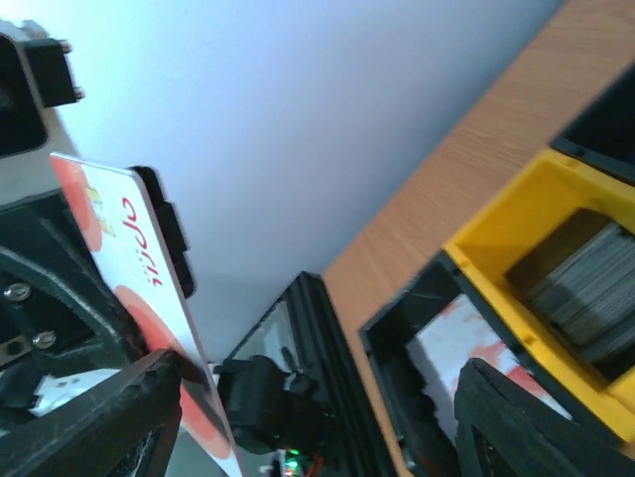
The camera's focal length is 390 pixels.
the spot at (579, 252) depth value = 12.3 inches.
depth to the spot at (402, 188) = 23.7 inches.
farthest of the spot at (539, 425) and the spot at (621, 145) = The spot at (621, 145).
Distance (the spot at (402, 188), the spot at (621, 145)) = 12.0 inches.
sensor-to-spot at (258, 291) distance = 29.4 inches.
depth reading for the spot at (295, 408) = 16.8 inches.
